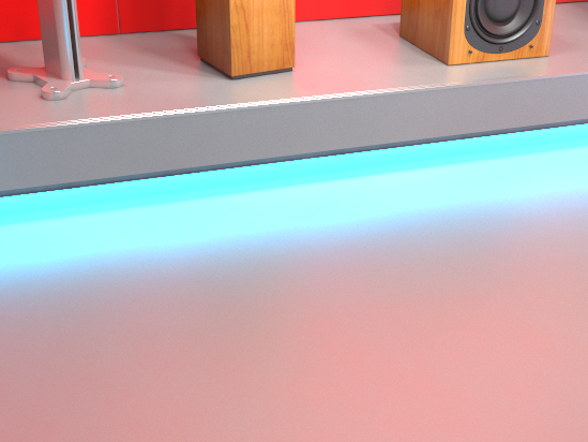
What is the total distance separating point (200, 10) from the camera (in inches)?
110

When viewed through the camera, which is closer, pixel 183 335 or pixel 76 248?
pixel 183 335

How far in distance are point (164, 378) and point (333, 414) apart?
1.13ft

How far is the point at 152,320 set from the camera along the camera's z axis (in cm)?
203

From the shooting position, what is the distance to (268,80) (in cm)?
271

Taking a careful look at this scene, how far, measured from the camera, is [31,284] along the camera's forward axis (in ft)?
7.11

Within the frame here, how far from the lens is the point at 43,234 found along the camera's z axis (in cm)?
239

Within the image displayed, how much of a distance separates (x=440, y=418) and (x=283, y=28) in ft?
4.53

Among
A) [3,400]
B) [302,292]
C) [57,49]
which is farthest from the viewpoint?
[57,49]

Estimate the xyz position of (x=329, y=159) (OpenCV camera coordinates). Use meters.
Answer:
(0.11, -0.18, 2.85)

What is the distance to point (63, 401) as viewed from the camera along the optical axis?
1776mm

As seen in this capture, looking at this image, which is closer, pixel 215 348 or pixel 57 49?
pixel 215 348

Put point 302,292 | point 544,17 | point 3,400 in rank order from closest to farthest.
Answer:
point 3,400
point 302,292
point 544,17

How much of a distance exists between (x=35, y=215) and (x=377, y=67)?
1.07 metres

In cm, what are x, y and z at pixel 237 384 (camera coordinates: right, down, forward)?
(-11, 31, 182)

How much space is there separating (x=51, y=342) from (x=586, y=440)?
1065 millimetres

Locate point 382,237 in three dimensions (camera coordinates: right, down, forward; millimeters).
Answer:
(224, 42, 2384)

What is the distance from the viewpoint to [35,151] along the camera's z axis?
7.78 feet

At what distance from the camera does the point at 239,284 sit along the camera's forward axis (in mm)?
2168

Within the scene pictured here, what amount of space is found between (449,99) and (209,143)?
0.71 m

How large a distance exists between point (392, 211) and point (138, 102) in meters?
0.72

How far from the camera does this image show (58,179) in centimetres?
242

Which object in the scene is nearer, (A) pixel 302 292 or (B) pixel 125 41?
(A) pixel 302 292
